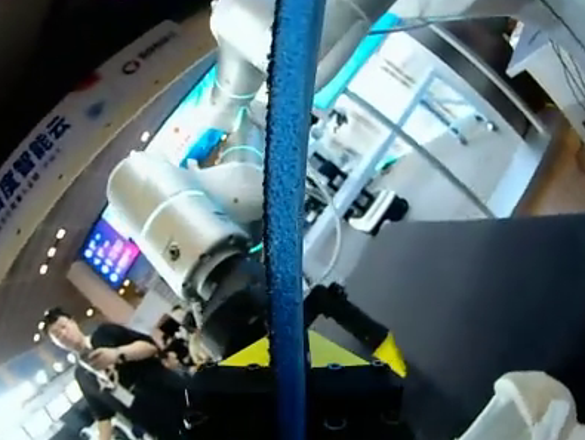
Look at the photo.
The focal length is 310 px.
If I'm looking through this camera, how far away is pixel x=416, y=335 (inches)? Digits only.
19.8
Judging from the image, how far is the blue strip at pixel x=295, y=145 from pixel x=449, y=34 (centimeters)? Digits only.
192.6
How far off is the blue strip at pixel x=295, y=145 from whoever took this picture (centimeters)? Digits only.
5.5
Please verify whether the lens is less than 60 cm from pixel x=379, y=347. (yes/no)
yes
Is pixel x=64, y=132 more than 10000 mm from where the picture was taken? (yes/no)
no
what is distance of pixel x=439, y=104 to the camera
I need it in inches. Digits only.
109.9
